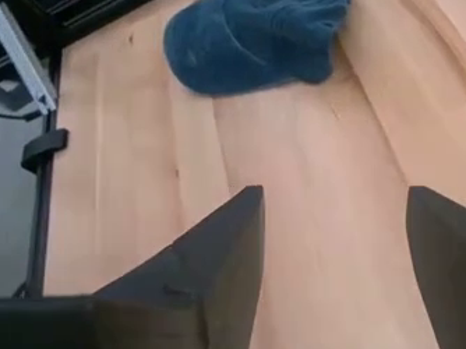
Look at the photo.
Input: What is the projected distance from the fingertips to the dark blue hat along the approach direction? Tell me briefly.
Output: Approximately 316 millimetres.
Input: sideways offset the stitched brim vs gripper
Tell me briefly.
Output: About 93 millimetres to the left, I think.
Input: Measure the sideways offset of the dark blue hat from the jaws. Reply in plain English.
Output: Roughly 55 millimetres to the left for the dark blue hat.
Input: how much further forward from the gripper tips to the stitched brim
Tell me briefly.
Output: About 329 millimetres.
